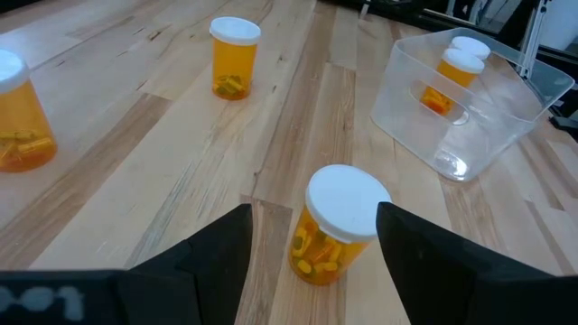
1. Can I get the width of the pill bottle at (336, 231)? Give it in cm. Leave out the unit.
3.9
